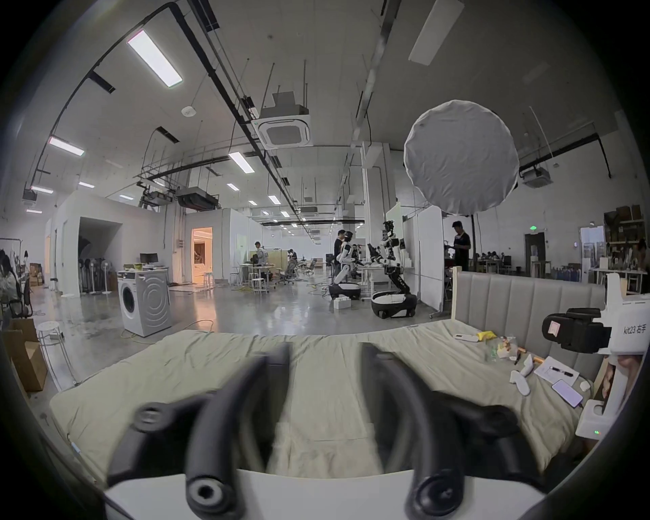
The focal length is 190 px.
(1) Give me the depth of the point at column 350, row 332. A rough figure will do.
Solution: 2.4 meters.
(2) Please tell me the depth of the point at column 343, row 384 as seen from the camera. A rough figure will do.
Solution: 0.6 meters.
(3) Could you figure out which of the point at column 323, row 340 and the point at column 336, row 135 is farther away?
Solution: The point at column 336, row 135.
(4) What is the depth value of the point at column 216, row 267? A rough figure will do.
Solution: 6.7 meters.
